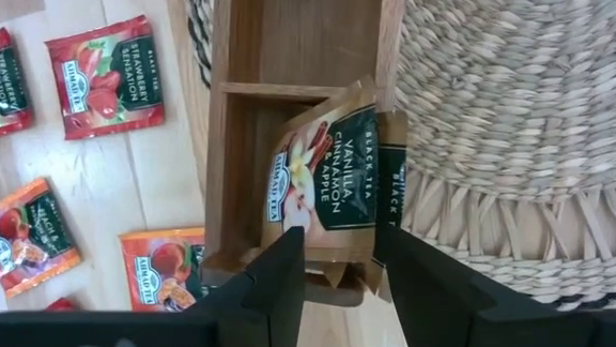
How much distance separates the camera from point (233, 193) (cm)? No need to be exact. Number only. 16
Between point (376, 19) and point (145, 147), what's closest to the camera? point (376, 19)
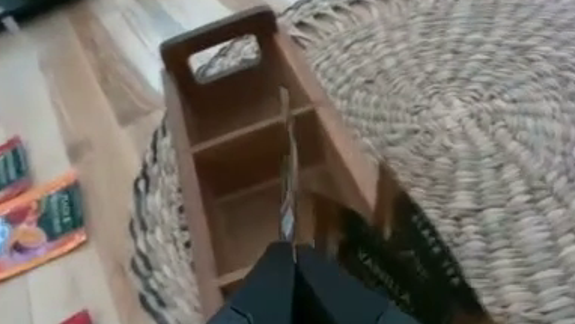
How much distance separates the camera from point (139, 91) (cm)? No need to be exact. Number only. 38
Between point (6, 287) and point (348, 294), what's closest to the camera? point (348, 294)
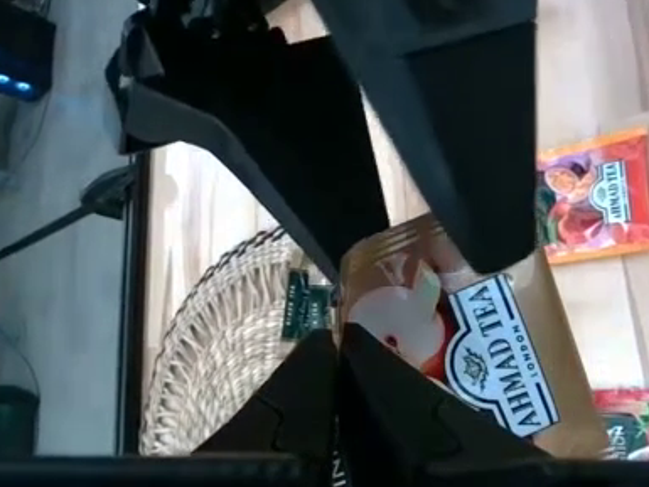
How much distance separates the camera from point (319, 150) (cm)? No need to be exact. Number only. 13
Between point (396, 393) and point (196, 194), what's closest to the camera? point (396, 393)
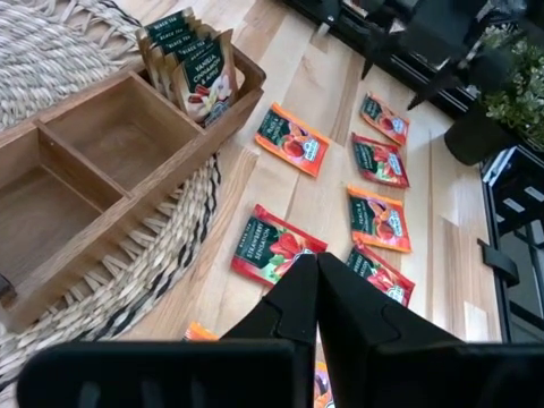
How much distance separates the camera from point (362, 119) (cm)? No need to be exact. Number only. 47
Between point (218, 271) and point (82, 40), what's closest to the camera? point (218, 271)
